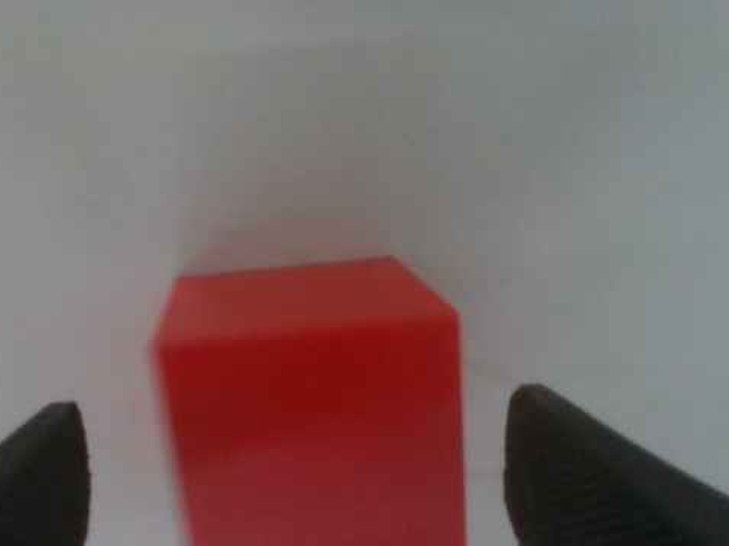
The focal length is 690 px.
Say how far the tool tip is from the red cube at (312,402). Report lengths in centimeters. 0.9 centimeters.
